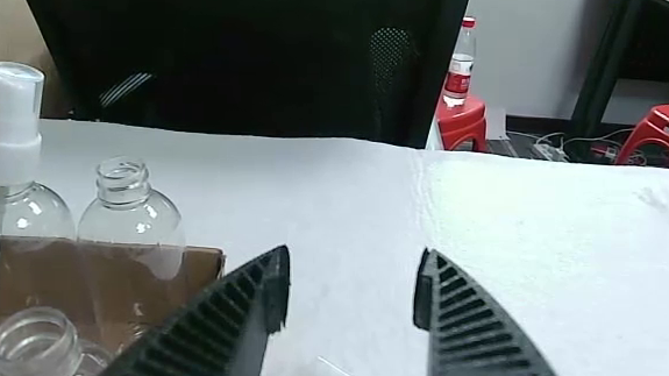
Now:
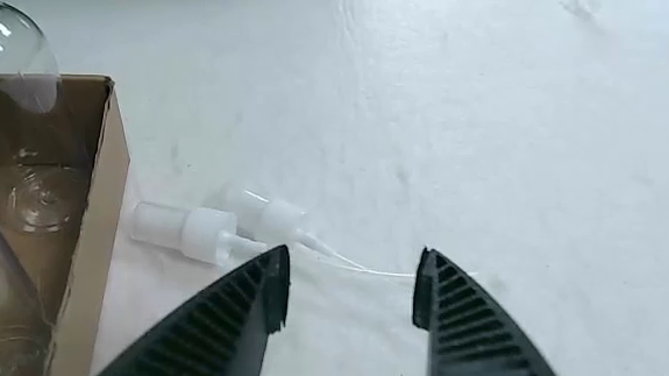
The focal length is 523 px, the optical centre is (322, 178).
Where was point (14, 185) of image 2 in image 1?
[122, 342]
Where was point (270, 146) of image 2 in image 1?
[355, 320]
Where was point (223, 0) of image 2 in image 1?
[315, 178]
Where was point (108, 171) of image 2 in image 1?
hidden
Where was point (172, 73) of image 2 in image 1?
[267, 244]
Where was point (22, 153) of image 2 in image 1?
[138, 312]
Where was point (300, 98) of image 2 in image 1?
[384, 273]
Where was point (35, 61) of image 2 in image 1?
[174, 240]
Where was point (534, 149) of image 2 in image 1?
[624, 343]
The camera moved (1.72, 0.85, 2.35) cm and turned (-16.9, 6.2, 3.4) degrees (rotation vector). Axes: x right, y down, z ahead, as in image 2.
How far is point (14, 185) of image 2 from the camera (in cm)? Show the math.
Same point in image 1: (122, 342)
Lens distortion: small
Corrected for the turn = (122, 342) rotated by (16.9, -6.2, -3.4) degrees = (72, 199)
Shift in x = 72 − 14 = 58 px
Pixels from centre = 72 − 322 = -250 px
Depth = (focal length × move right − pixels from centre × move ahead) ÷ shift = (523 × 1.72 − (-250) × 2.35) ÷ 58 = (899.56 − (-587.5)) ÷ 58 = 1487.06 ÷ 58 = 25.6 cm
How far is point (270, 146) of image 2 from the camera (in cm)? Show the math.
Same point in image 1: (355, 320)
Lens distortion: small
Corrected for the turn = (355, 320) rotated by (16.9, -6.2, -3.4) degrees = (301, 162)
Shift in x = 301 − 270 = 31 px
Pixels from centre = 301 − 322 = -21 px
Depth = (focal length × move right − pixels from centre × move ahead) ÷ shift = (523 × 1.72 − (-21) × 2.35) ÷ 31 = (899.56 − (-49.35)) ÷ 31 = 948.91 ÷ 31 = 30.6 cm
